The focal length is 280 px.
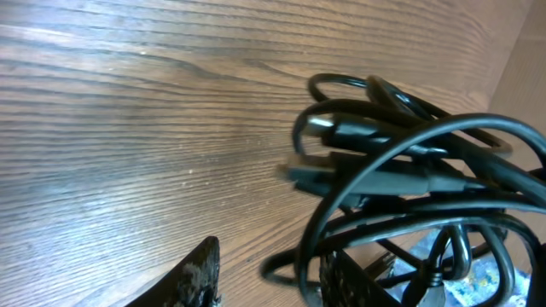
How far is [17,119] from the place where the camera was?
0.13 metres

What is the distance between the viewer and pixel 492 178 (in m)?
0.09

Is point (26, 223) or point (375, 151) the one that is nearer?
point (375, 151)

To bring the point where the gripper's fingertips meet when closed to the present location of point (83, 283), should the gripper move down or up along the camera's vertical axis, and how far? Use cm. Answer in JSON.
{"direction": "down", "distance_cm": 5.3}

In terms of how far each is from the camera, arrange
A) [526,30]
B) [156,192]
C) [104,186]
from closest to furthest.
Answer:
1. [104,186]
2. [156,192]
3. [526,30]

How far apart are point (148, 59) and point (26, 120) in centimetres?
6.8

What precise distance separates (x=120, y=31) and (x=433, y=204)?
6.58 inches

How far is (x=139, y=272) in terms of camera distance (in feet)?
0.69

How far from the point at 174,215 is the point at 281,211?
124 mm

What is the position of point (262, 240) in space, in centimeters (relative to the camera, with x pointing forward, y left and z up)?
(29.7, 1.2, -9.2)

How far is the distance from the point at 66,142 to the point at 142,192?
56mm

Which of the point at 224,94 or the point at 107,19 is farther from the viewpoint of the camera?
the point at 224,94

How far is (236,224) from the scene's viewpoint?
0.858ft

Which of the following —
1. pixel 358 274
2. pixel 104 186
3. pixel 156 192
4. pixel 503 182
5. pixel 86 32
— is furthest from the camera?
pixel 156 192

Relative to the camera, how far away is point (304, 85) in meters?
0.26

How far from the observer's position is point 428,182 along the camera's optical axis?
0.288 ft

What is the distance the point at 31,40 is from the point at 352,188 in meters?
0.15

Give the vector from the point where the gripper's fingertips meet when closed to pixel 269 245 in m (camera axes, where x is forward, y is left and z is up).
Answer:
(0.214, 0.004, -0.068)

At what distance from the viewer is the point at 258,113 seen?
23.1 cm

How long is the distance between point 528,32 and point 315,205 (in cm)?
82.1

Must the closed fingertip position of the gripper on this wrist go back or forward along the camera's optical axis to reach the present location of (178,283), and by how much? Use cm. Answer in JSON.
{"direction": "back", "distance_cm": 3.3}

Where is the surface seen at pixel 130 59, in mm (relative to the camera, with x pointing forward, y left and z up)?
(155, 80, 53)

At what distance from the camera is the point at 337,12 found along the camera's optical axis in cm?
24.9

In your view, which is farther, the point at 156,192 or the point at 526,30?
the point at 526,30

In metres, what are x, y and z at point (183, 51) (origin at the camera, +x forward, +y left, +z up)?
(0.172, 0.056, 0.064)

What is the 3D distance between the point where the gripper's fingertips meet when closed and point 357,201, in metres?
0.03

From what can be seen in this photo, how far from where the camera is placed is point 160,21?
0.518 feet
